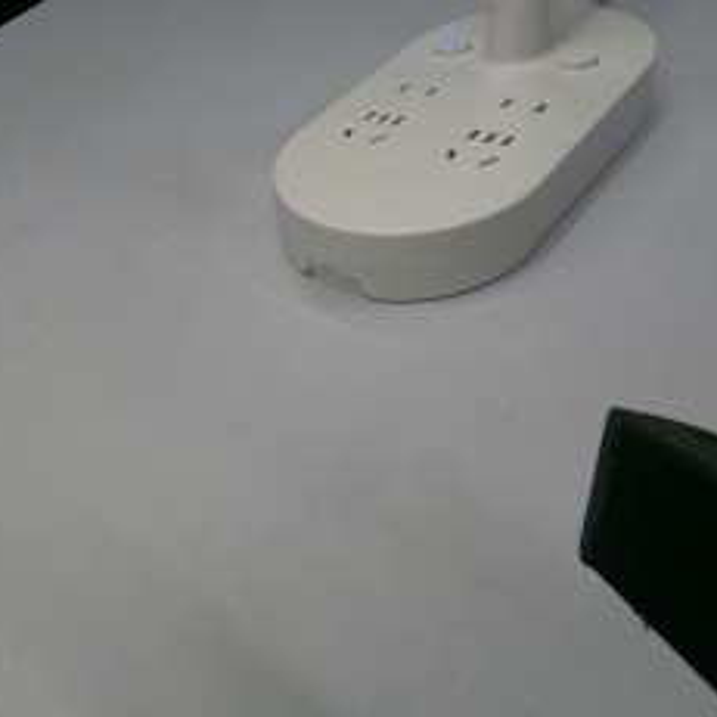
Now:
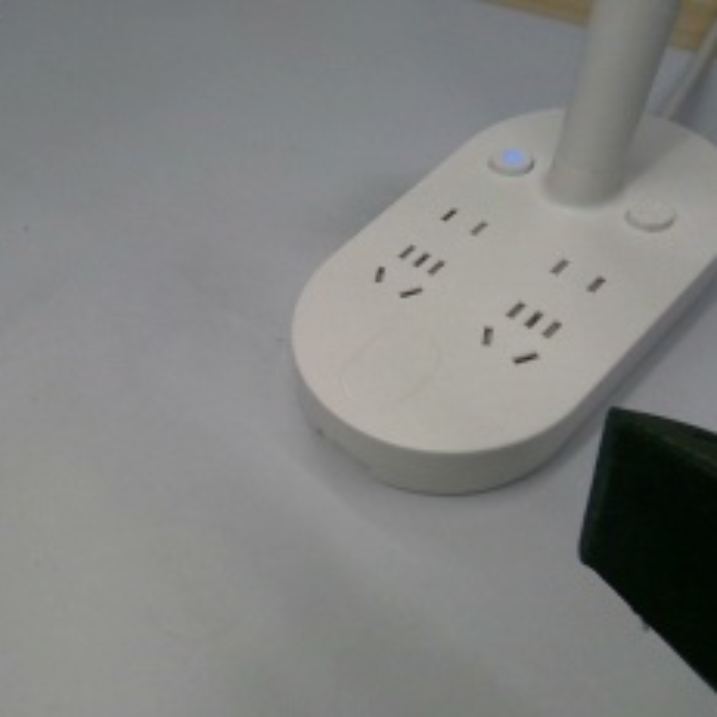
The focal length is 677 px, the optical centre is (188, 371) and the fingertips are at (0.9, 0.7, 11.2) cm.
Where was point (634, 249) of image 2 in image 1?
[569, 82]
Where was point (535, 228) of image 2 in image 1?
[480, 83]
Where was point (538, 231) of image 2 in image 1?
[483, 84]
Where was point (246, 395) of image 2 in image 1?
[236, 261]
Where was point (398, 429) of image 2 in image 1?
[383, 223]
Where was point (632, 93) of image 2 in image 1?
out of view
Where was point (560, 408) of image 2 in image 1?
[527, 185]
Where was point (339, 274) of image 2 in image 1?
[313, 137]
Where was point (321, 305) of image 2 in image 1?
[298, 158]
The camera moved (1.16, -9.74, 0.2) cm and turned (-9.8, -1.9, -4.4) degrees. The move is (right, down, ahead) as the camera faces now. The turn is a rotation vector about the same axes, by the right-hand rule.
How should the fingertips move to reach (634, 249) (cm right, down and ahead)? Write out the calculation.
Match in image 1: (569, 82)
Lens distortion: small
Without the rotation = (569, 82) rotated by (9.8, 1.9, 4.4) degrees = (665, -39)
Shift in y = -39 - 249 = -288 px
Pixels from centre = -39 - 371 = -410 px
Depth = (focal length * move down - pixels from centre * move ahead) / shift = (677 * (-9.74) - (-410) * 0.2) / (-288) = (-6593.98 - (-82)) / (-288) = -6511.98 / (-288) = 22.6 cm
Right of the camera: about 15.1 cm
Down from the camera: about -4.1 cm
Offset = (right, down, depth) - fingertips = (15.1, -4.1, 22.6) - (0.9, 0.7, 11.2) = (14.2, -4.8, 11.4) cm
Would closing now pinch that exact spot? no
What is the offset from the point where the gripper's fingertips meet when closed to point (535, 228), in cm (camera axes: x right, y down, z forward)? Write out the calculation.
Match in image 1: (480, 83)
Lens distortion: small
Without the rotation = (480, 83) rotated by (9.8, 1.9, 4.4) degrees = (564, -44)
Shift in y = -44 - 228 = -272 px
Pixels from centre = -44 - 371 = -415 px
Depth = (focal length * move down - pixels from centre * move ahead) / shift = (677 * (-9.74) - (-415) * 0.2) / (-272) = (-6593.98 - (-83)) / (-272) = -6510.98 / (-272) = 23.9 cm
Right of the camera: about 12.4 cm
Down from the camera: about -5.1 cm
Offset = (right, down, depth) - fingertips = (12.4, -5.1, 23.9) - (0.9, 0.7, 11.2) = (11.5, -5.8, 12.7) cm
Would closing now pinch that exact spot? no
